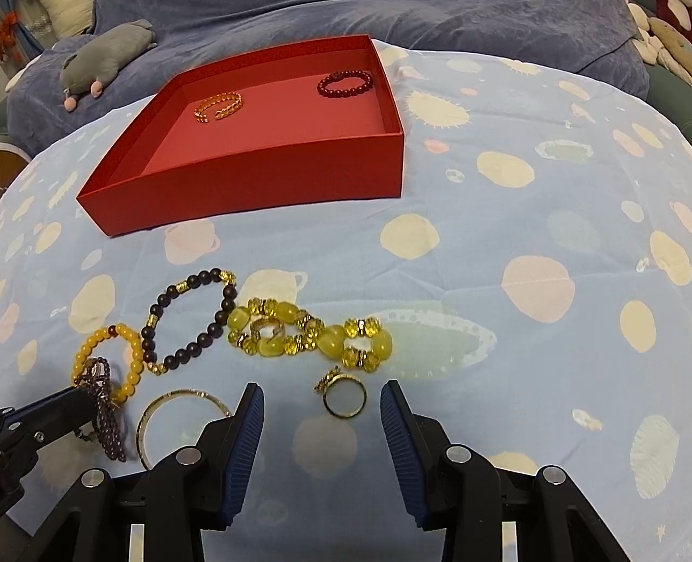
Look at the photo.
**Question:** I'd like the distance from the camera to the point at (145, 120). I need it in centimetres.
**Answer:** 27.3

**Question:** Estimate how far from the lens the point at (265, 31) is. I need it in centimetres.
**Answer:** 69.6

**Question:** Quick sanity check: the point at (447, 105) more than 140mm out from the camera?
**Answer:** yes

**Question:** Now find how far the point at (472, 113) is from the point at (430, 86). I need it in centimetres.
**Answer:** 6.4

